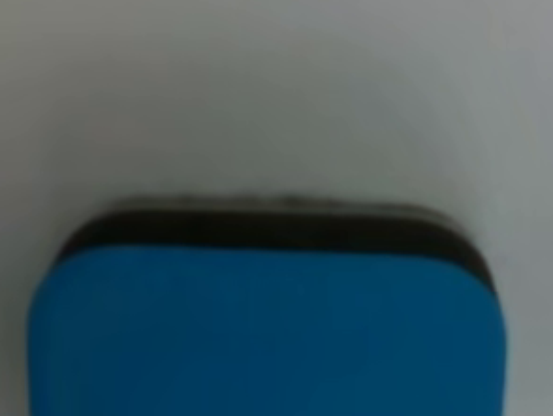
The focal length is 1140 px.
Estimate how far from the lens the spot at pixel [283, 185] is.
About 12.3 cm.
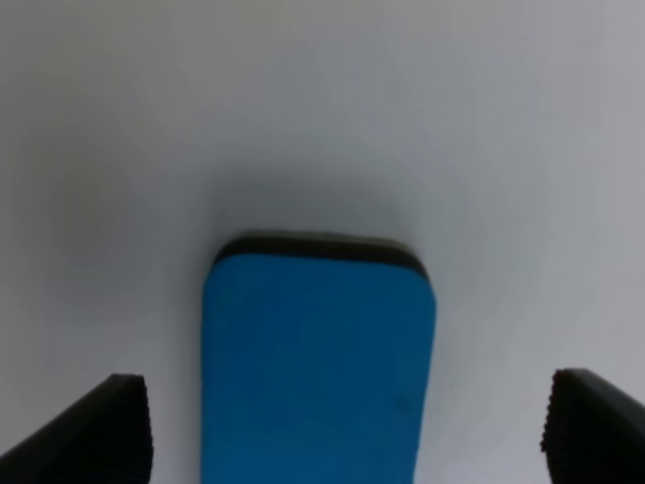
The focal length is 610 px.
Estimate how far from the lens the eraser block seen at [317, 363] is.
About 13.1 cm.
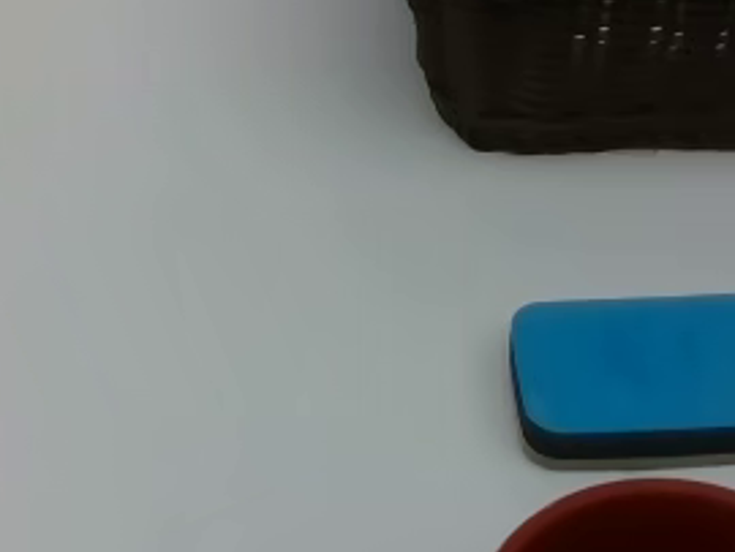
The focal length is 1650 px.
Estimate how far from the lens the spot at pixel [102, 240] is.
About 52.2 cm.
